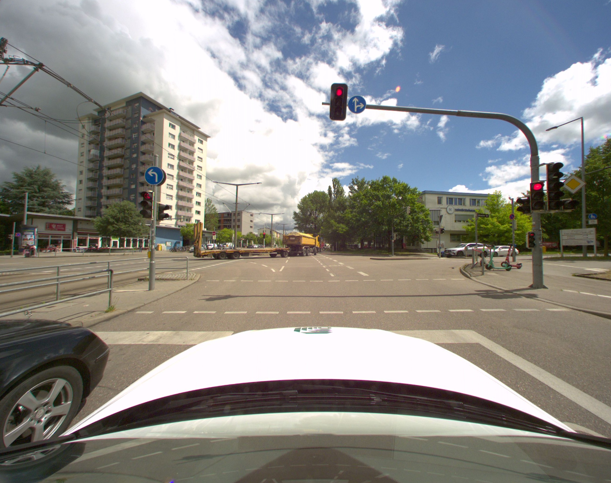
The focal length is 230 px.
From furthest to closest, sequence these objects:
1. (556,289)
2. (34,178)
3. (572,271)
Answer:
(34,178)
(572,271)
(556,289)

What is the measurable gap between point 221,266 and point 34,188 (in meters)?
69.9

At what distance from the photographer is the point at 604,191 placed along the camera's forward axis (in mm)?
15850

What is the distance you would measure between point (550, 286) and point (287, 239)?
948 inches

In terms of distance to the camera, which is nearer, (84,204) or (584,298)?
(584,298)

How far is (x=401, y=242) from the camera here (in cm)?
4987

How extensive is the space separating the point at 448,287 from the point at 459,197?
4075cm

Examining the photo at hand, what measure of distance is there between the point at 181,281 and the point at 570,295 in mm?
11878

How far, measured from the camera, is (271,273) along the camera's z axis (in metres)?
11.5

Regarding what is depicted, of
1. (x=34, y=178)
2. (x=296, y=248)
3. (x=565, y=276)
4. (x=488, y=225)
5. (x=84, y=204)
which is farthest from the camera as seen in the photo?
(x=84, y=204)

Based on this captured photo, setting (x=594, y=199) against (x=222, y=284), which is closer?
(x=222, y=284)

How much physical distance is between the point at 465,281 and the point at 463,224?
38679mm

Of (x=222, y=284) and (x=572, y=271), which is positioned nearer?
(x=222, y=284)

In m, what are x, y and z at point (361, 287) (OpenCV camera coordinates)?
(1.87, 1.50, 7.61)

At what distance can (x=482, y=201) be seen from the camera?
133ft

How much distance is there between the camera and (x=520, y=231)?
32394 millimetres

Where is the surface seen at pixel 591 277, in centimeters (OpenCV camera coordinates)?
(1271, 160, 992)

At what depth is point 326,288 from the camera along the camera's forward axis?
24.4ft

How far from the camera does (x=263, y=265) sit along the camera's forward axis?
1604cm

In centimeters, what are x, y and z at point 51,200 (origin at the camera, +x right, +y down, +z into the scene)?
(-6076, -959, 5612)

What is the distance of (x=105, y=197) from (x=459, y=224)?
292 feet

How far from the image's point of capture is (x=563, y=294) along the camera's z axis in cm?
582

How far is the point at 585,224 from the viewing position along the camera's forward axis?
1588 cm
